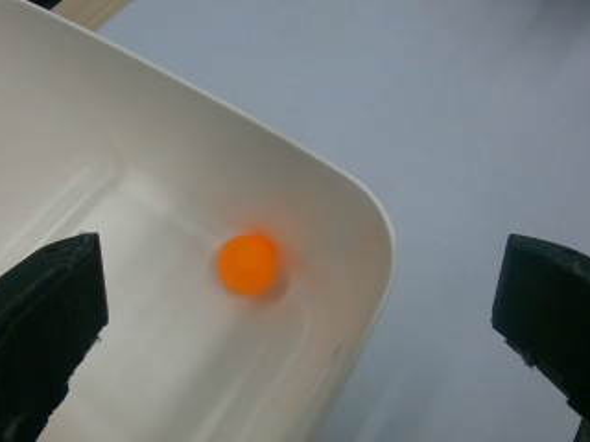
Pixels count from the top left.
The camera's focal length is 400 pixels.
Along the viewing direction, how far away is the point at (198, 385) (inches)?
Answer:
10.1 inches or so.
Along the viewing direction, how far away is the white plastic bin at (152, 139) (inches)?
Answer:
9.6 inches or so.
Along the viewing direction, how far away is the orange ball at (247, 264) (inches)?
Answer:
10.3 inches or so.
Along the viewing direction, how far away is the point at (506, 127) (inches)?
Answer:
13.6 inches or so.
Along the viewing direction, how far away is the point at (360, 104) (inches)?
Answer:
14.1 inches or so.
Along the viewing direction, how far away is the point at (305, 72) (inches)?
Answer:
14.8 inches or so.
